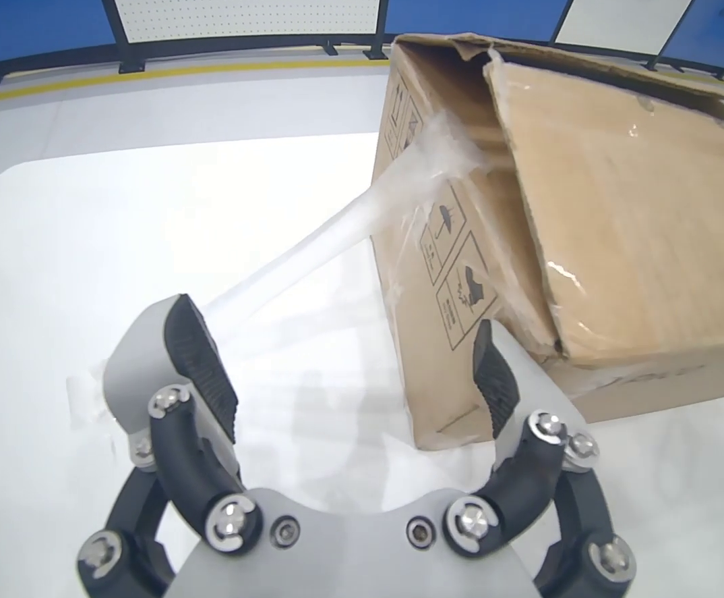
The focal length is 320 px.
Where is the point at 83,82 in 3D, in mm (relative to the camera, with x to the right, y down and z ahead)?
(-1607, -1251, 1713)

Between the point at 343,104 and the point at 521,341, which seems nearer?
the point at 521,341

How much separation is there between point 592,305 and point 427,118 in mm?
131

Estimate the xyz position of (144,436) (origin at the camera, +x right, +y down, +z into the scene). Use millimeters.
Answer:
(-56, 36, 79)

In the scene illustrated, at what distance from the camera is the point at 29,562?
162 mm

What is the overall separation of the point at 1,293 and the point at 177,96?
1.925m

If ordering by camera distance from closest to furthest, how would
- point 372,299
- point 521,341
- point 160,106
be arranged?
point 521,341, point 372,299, point 160,106

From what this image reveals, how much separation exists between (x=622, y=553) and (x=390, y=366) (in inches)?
7.80

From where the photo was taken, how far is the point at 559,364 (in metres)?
0.098

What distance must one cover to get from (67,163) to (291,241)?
0.979 ft

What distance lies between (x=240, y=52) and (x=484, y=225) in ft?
8.418

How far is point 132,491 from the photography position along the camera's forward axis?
74 mm

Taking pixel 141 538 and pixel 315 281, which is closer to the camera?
pixel 141 538

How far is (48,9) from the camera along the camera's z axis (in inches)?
59.36

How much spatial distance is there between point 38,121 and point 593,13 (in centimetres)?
370.4

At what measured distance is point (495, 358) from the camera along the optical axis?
104mm

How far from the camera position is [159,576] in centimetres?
6.3

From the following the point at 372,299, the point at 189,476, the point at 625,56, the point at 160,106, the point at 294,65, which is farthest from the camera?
the point at 625,56

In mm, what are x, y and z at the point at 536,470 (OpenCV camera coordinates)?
(39, 38, 70)

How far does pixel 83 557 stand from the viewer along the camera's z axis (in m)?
0.060

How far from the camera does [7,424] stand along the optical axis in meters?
0.200

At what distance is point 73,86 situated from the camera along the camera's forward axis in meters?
1.678
